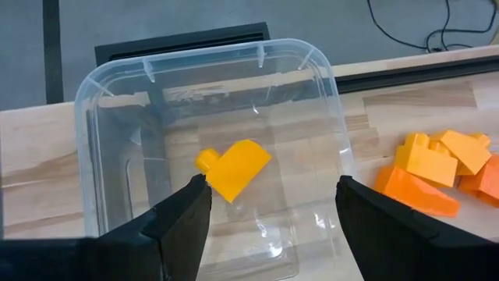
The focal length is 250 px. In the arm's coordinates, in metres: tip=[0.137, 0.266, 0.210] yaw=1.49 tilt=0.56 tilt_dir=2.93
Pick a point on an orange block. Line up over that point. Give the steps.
Orange block: at (401, 186)
Spot straight below the gripper: (247, 192)
Offset right in the image: about 0.187 m
Offset up in the image: about 0.006 m
Image right, in the arm's axes = (cos(yaw), sin(yaw)) = (cos(1.49), sin(1.49)) = (0.081, 0.997)
Image up, in the arm's axes = (-sin(yaw), cos(yaw)) = (-0.997, 0.081)
Move = offset right * image right + offset up * image up = 0.187 * (0.081, 0.997) + 0.006 * (-0.997, 0.081) = (0.009, 0.187) m
New position = tip + move = (0.137, 0.266) + (0.009, 0.187) = (0.146, 0.453) m
Distance to move = sqrt(0.009^2 + 0.187^2) = 0.187 m
Lined up before moving (within 0.02 m)? 0.187 >= 0.02, so no
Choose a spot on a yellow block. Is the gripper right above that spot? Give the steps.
Yellow block: at (423, 158)
Spot straight below the gripper: (247, 192)
Offset right in the image: about 0.220 m
Offset up in the image: about 0.040 m
Image right, in the arm's axes = (cos(yaw), sin(yaw)) = (cos(1.49), sin(1.49)) = (0.081, 0.997)
Image up, in the arm's axes = (-sin(yaw), cos(yaw)) = (-0.997, 0.081)
Move = offset right * image right + offset up * image up = 0.220 * (0.081, 0.997) + 0.040 * (-0.997, 0.081) = (-0.022, 0.223) m
New position = tip + move = (0.137, 0.266) + (-0.022, 0.223) = (0.115, 0.489) m
Distance to move = sqrt((-0.022)^2 + 0.223^2) = 0.224 m
Lined up (within 0.02 m)? 0.224 >= 0.02, so no
